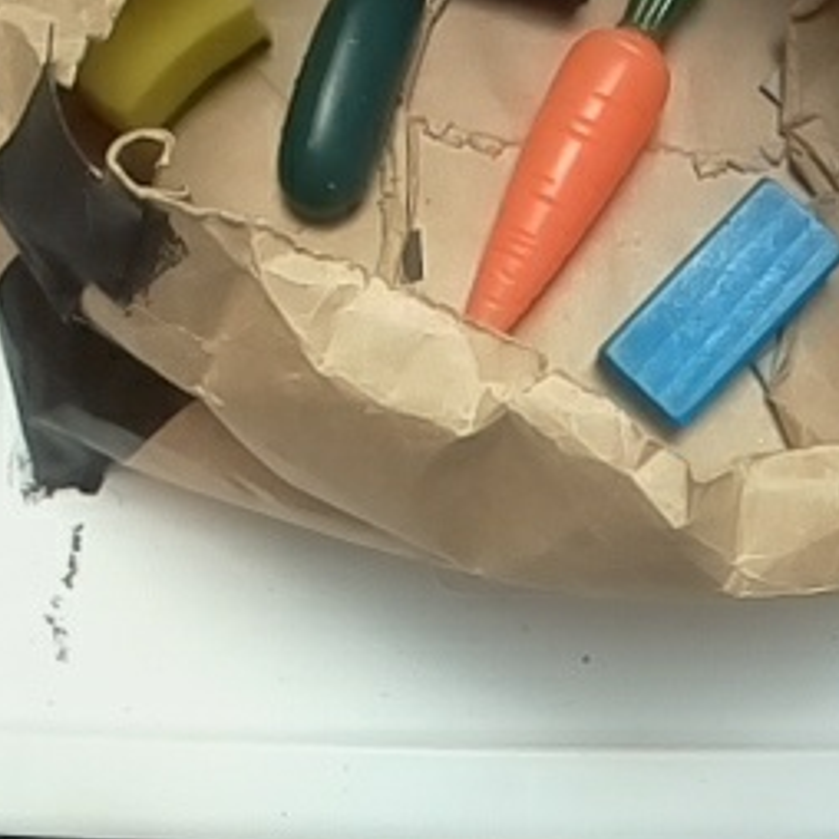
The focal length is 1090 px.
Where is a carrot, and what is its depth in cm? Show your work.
Pixel: (576, 176)
Endpoints: (542, 103), (643, 152)
Size in the image = √((643 − 542)² + (152 − 103)²) = 112 px
Real size ≈ 2.8 cm
Depth = focal length × real size / size in the image = 1090 × 2.8 / 112 = 27.2 cm
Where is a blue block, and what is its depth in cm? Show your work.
Pixel: (725, 308)
Endpoints: (638, 394), (811, 212)
Size in the image = √((811 − 638)² + (394 − 212)²) = 251 px
Real size ≈ 6.2 cm
Depth = focal length × real size / size in the image = 1090 × 6.2 / 251 = 26.9 cm
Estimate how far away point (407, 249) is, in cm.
28.8
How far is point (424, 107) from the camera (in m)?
0.291
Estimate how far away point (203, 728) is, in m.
0.281
